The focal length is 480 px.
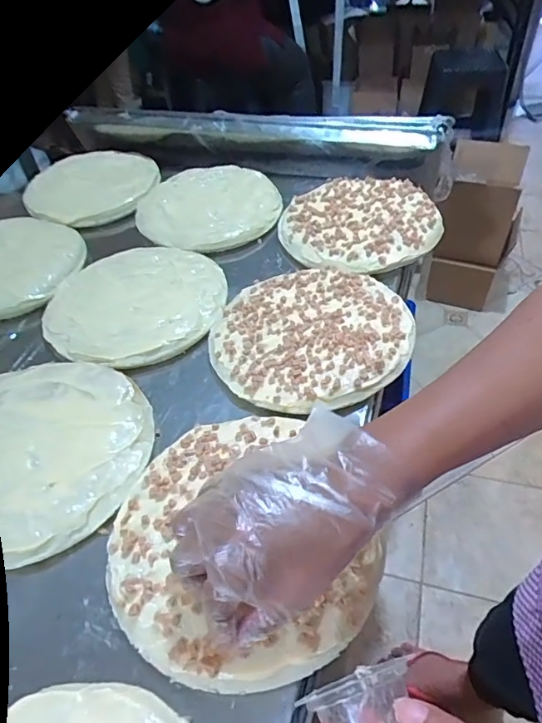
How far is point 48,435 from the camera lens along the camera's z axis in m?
0.416

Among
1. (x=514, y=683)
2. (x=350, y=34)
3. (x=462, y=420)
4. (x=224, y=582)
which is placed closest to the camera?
(x=224, y=582)

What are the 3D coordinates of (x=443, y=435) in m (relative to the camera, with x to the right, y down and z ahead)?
(0.102, 0.044, 0.282)

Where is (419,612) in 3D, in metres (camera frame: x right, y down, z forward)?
(0.310, 0.525, 0.994)

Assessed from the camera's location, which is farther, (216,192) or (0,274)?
(216,192)

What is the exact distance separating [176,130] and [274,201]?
0.717 feet

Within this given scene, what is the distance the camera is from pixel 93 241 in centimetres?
66.7

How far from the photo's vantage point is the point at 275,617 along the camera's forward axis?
264 millimetres

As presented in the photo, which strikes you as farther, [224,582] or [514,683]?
[514,683]

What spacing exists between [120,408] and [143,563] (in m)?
0.147

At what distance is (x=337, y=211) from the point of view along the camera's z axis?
62.1 cm

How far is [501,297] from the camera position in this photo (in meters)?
1.671

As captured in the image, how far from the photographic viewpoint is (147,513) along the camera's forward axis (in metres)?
0.357

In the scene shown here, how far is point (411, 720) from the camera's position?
0.215 m

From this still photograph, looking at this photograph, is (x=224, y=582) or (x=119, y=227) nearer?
(x=224, y=582)

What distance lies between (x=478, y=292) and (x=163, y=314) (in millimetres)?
1413

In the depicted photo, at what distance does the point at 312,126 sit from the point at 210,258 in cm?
25.5

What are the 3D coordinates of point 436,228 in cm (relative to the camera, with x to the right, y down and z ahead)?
(20.5, -16.5, 58.9)

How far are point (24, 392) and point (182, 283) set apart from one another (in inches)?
7.95

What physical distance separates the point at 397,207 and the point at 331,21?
202.3cm

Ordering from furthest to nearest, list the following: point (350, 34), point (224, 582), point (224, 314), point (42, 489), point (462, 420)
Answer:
1. point (350, 34)
2. point (224, 314)
3. point (42, 489)
4. point (462, 420)
5. point (224, 582)

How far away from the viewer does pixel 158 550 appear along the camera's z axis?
337 mm

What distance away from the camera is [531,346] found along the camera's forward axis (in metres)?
0.312
